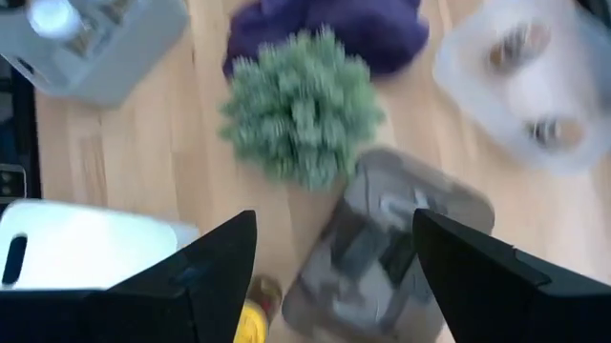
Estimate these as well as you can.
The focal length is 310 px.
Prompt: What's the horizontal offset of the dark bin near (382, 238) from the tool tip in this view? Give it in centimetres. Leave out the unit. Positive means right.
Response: +6.2

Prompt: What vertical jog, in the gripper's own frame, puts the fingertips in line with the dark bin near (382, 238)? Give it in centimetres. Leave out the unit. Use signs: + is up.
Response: -10.6

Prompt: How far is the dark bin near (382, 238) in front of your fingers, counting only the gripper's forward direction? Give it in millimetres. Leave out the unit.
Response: 155

